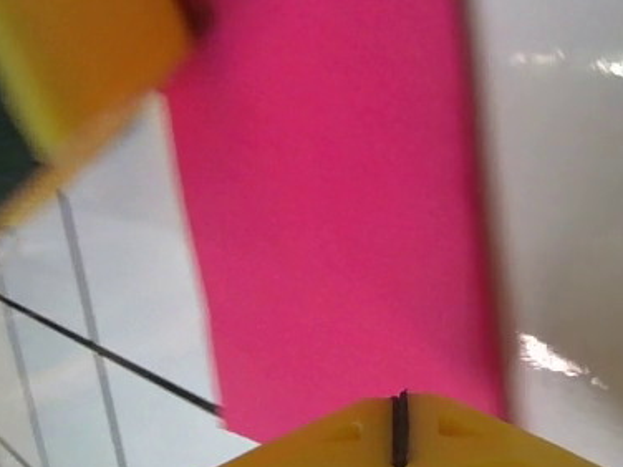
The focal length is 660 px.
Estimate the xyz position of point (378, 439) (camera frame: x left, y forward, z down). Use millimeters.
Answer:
(-8, 78, 24)

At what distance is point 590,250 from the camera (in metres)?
0.088

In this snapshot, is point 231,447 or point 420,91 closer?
point 420,91

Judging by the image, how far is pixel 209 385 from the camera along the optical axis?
18.8cm

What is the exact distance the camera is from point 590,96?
0.082 m

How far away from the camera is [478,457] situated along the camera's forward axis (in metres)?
0.072

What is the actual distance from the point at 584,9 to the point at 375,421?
5.9 cm

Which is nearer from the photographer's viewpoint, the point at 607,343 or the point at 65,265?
the point at 607,343

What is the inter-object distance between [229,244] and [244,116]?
0.033 metres

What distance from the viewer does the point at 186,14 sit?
5.81 inches

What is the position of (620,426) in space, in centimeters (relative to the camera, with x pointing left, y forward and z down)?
(-4.5, 9.3, 2.8)

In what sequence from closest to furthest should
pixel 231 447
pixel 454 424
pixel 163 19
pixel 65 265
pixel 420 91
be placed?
1. pixel 454 424
2. pixel 420 91
3. pixel 163 19
4. pixel 231 447
5. pixel 65 265

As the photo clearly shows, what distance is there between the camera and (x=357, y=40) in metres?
0.111

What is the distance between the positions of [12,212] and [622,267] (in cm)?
10.1

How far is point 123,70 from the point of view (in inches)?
4.81

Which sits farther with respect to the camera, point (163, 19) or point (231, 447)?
point (231, 447)

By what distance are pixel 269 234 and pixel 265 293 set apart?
0.050 ft

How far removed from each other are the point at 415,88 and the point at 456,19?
0.045 feet

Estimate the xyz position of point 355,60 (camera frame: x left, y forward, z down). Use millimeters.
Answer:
(-8, 112, -30)

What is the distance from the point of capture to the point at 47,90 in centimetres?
11.2

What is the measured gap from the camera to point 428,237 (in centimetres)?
11.1

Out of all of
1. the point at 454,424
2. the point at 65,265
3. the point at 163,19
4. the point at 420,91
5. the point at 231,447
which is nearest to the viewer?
the point at 454,424
